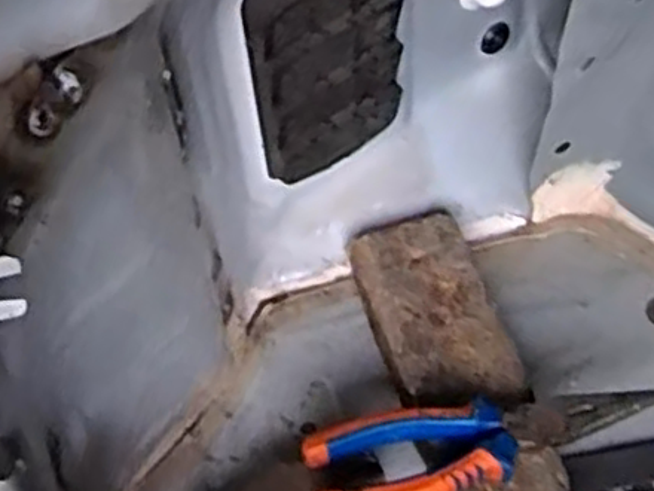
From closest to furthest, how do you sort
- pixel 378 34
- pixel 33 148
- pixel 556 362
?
pixel 33 148, pixel 378 34, pixel 556 362

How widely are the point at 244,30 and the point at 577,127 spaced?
0.225m

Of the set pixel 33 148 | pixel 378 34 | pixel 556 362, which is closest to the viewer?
pixel 33 148

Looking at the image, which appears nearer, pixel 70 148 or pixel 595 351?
pixel 70 148

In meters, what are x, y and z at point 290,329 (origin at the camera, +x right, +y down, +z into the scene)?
(-0.024, 0.055, 0.610)

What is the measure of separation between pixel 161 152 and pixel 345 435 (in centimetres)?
18.8

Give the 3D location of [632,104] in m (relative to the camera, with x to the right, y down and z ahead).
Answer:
(0.188, -0.087, 0.570)

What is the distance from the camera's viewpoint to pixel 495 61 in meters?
0.664

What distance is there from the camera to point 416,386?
536 mm

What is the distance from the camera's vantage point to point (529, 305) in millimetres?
612

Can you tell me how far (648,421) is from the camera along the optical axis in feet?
1.829

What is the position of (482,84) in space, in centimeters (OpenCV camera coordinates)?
(11.1, -11.5, 66.2)

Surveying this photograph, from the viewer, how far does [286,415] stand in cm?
57.4

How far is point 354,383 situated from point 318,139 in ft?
0.510

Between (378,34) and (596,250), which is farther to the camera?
(596,250)

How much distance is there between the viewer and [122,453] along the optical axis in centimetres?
51.5

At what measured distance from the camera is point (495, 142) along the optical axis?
0.664 metres

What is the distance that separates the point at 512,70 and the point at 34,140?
1.457 feet

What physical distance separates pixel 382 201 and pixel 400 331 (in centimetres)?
11.4

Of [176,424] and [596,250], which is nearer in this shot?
[176,424]

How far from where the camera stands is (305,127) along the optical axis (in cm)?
54.4

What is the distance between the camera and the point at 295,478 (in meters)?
0.507

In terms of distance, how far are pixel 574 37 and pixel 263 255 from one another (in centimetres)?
24.2
